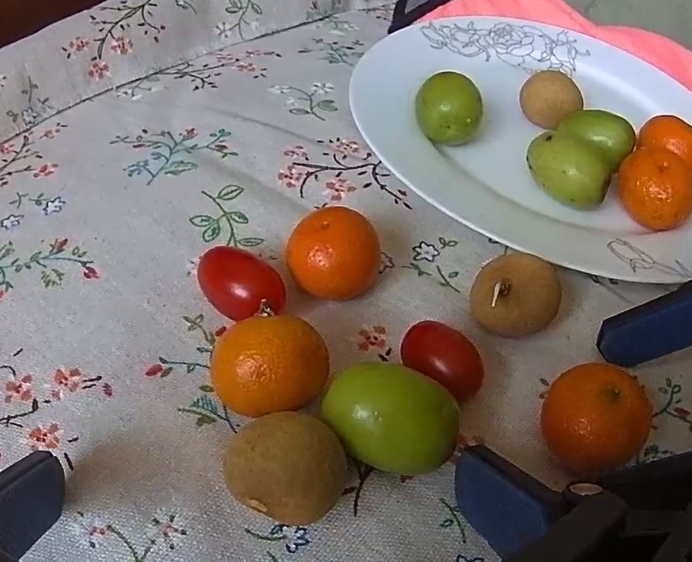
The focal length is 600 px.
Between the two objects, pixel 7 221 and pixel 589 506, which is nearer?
pixel 589 506

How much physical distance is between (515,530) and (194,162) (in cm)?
18.4

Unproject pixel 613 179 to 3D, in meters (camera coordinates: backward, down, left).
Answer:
(-0.237, -0.044, -0.114)

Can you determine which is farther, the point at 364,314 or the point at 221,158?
the point at 221,158

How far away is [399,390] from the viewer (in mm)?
145

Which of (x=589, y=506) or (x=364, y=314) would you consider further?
(x=364, y=314)

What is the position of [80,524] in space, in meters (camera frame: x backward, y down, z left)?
(-0.136, 0.063, 0.067)

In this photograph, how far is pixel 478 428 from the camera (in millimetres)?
166

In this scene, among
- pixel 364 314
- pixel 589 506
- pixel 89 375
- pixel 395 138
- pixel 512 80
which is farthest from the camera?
pixel 512 80

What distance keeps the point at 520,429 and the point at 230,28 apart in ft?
0.904

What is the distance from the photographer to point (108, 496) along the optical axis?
14.2 centimetres

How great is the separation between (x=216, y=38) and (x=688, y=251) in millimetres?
268

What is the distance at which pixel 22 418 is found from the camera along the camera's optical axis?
0.505 feet

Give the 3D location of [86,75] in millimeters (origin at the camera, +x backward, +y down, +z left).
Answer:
(-274, -106, 128)

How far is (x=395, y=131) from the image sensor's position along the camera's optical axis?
24.2cm

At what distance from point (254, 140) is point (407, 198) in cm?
7.0

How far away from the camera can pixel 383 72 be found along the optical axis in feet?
0.903

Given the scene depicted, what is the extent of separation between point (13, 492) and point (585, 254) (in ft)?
0.616

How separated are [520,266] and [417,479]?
0.072 meters

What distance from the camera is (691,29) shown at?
374 mm

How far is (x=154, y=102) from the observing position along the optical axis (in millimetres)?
274

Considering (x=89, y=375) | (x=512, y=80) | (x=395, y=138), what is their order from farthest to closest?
(x=512, y=80), (x=395, y=138), (x=89, y=375)

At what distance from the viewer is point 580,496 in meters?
0.103
